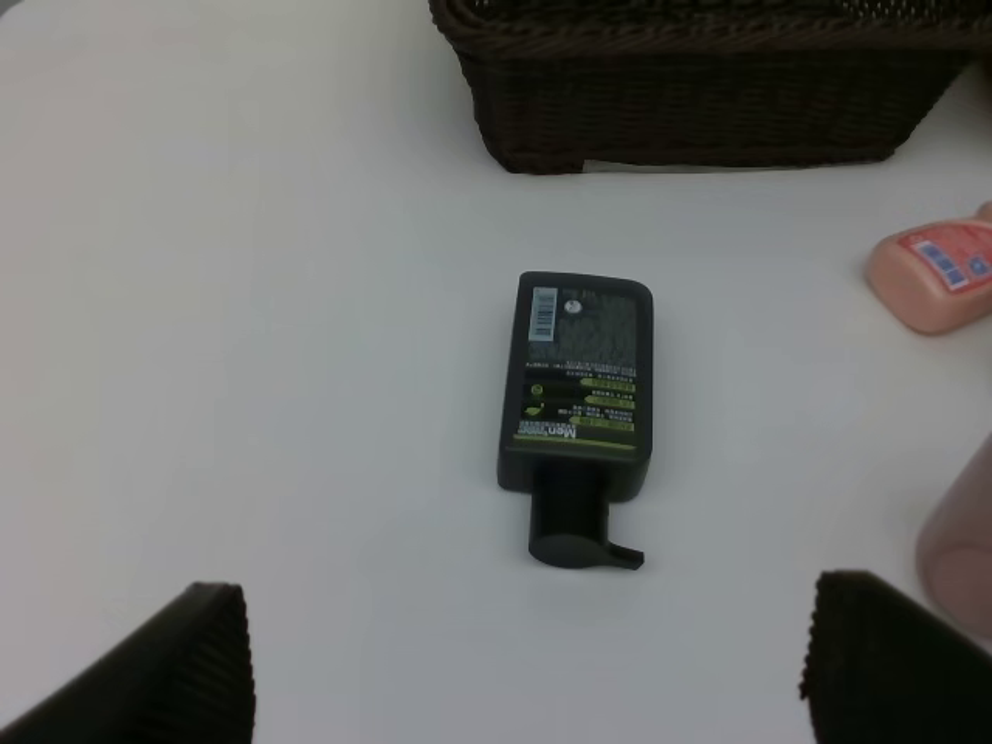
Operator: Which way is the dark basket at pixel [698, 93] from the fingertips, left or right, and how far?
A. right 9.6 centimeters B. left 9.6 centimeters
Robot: A
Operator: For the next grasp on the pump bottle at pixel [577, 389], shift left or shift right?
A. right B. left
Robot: A
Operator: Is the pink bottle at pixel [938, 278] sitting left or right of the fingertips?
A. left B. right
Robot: B
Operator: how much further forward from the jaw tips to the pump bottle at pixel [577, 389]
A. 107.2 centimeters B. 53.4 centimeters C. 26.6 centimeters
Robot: C
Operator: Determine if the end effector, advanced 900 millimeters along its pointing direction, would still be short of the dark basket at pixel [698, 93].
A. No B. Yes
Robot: A
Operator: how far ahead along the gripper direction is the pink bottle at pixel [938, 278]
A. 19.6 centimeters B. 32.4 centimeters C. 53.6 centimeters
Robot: B
